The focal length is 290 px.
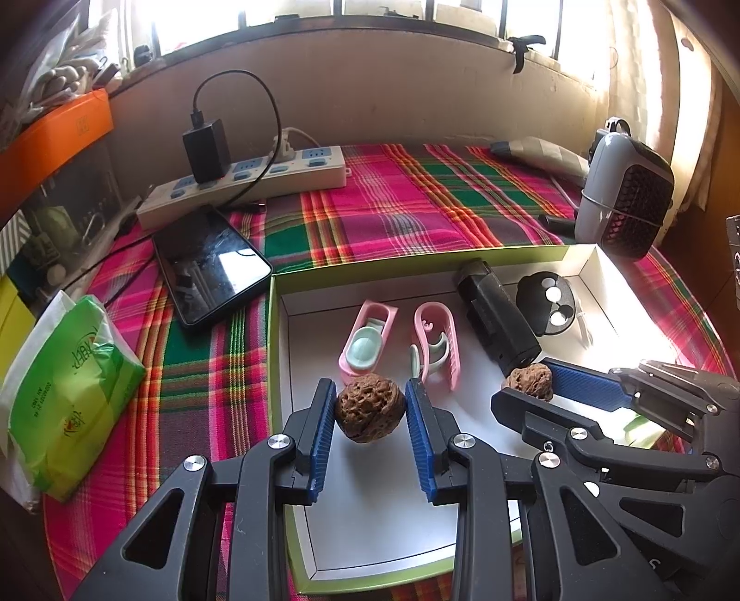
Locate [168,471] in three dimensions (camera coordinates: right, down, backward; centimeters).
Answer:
(-10.8, 8.5, -10.8)

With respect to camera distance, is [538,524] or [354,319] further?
[354,319]

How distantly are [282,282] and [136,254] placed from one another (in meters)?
0.22

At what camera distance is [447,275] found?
6.60 inches

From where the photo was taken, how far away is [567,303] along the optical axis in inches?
5.94

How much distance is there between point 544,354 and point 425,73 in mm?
434

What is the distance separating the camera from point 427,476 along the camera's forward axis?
7.0 centimetres

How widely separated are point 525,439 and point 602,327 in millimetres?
141

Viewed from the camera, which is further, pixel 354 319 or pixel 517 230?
pixel 517 230

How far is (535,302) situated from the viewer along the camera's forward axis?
160 mm

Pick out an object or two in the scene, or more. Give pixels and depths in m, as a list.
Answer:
- green-rimmed box [276, 352]: 0.124 m

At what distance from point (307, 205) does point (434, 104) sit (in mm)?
308

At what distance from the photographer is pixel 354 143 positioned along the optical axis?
0.40 meters

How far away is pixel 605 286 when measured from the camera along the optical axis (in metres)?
0.17

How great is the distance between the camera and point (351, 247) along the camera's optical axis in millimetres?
213

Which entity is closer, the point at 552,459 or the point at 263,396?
the point at 552,459

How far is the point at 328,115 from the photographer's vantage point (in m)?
0.35

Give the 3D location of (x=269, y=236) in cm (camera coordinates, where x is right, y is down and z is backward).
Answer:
(-8.5, -6.6, -22.6)
